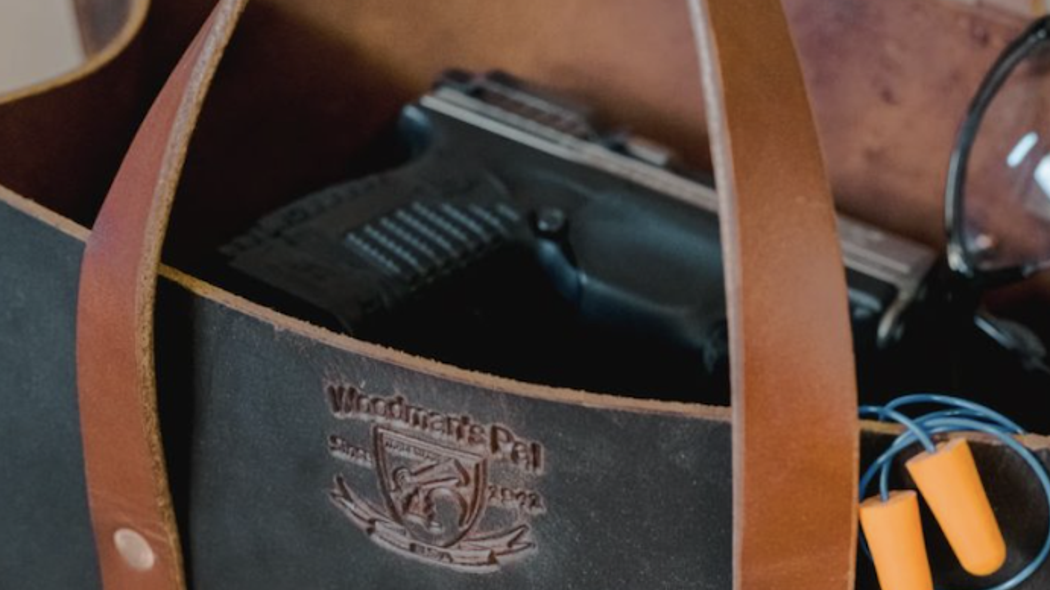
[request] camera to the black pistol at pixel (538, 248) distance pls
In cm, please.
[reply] 65.4 centimetres
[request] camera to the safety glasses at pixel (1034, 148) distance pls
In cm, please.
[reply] 68.0 centimetres
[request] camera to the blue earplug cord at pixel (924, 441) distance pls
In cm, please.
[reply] 51.8 centimetres
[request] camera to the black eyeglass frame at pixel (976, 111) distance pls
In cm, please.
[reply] 65.6 centimetres
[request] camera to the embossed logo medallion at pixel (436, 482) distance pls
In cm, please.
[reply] 55.7 centimetres
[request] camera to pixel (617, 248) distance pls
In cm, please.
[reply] 65.0 centimetres
